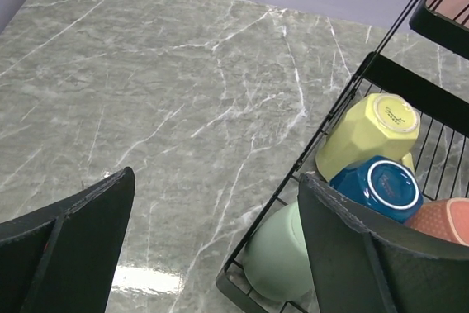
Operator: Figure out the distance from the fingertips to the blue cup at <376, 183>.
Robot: The fingertips are 0.188 m from the blue cup at <376, 183>.
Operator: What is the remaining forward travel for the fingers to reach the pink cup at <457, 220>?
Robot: 0.045 m more.
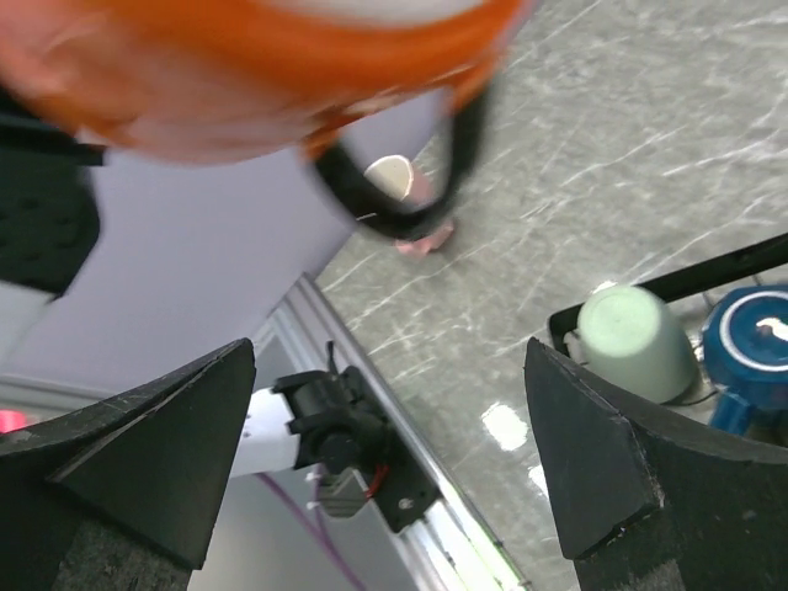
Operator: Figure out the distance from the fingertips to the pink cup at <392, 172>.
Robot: The fingertips are 0.440 m from the pink cup at <392, 172>.
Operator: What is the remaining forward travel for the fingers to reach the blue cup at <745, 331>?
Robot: 0.081 m more.
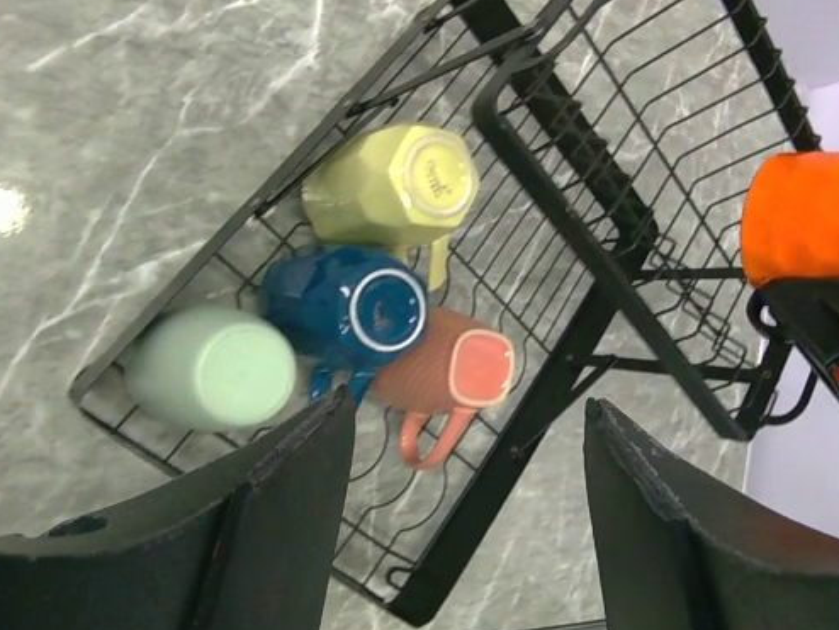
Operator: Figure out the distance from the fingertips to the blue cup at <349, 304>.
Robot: The fingertips are 0.229 m from the blue cup at <349, 304>.
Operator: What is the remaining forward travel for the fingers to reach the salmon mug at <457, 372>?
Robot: 0.163 m more.
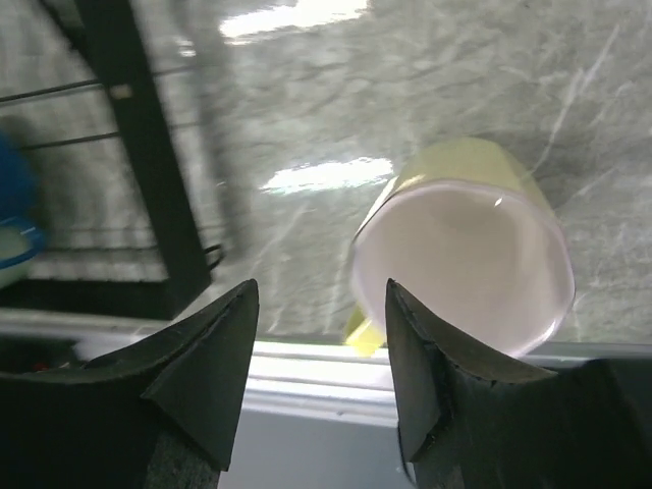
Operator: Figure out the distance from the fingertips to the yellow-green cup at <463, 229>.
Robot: The fingertips are 0.133 m from the yellow-green cup at <463, 229>.
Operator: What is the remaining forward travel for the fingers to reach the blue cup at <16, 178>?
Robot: 0.172 m more.
